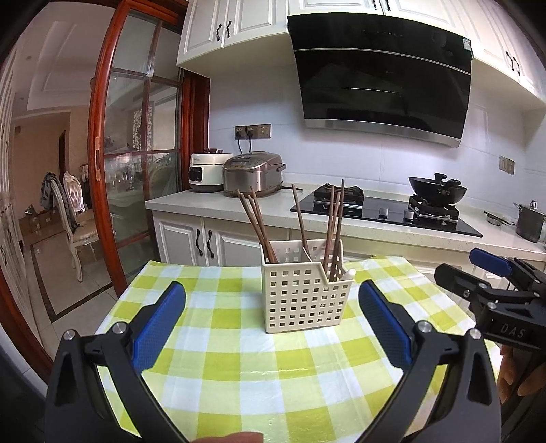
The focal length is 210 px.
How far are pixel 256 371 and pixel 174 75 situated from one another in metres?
1.65

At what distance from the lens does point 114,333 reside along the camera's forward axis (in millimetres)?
61

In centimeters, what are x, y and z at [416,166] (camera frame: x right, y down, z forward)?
(82.0, -32.9, 95.8)

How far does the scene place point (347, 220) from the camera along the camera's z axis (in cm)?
66.3

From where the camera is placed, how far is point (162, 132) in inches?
46.05

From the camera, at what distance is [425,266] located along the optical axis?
58.0 centimetres

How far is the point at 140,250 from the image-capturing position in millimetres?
1134

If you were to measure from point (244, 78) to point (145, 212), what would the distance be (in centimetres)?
109.6

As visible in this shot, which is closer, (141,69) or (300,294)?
(300,294)

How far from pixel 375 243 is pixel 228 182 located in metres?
0.71

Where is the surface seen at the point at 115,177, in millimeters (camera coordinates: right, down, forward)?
(-851, -255, 894)

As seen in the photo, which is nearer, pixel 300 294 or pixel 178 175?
pixel 300 294

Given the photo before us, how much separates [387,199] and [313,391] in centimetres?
103.5

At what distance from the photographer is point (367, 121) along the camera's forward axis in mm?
902

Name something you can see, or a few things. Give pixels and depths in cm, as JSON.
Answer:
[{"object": "checked cloth", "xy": [239, 368], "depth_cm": 26.2}]

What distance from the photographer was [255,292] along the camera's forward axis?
45.6 cm

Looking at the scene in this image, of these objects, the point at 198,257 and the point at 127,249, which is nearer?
the point at 198,257

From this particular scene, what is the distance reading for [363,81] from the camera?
751 mm
